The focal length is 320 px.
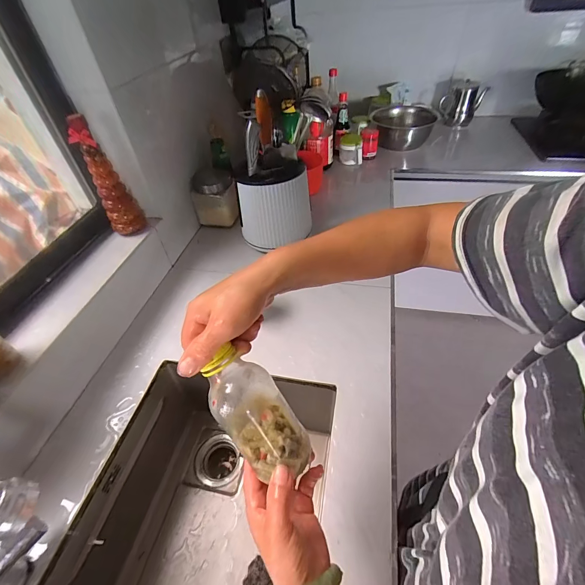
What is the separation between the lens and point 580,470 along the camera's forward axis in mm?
174

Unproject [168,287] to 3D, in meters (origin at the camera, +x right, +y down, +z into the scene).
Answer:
(-0.319, -0.014, 0.827)

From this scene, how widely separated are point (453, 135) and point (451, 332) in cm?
90.6

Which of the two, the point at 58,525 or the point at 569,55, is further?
the point at 569,55

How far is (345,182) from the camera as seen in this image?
120.8 centimetres

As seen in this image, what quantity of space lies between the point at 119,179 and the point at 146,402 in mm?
469

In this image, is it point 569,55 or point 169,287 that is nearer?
point 169,287

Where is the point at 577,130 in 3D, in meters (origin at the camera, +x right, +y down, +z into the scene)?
(1.068, -0.609, 1.202)

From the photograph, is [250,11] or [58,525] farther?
[250,11]

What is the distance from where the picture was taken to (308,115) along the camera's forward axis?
724 mm

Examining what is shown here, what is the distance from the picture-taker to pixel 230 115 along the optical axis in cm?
120.9

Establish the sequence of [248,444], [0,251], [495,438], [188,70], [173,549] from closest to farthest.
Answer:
[495,438] < [248,444] < [173,549] < [188,70] < [0,251]

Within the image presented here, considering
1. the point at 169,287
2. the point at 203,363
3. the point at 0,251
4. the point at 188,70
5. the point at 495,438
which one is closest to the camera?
the point at 495,438

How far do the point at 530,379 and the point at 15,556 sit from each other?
590 mm

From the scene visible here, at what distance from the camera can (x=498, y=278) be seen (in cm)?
28.3

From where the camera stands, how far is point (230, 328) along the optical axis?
28.1 centimetres

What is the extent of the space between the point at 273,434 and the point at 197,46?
117.5 centimetres

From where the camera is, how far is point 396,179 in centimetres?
121.0

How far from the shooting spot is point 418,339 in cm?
149.1

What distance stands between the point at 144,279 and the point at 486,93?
1603 millimetres

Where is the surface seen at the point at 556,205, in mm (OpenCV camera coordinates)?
(194, -64, 235)

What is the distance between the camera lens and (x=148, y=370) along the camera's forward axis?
637 mm

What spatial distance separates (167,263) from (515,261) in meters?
0.760
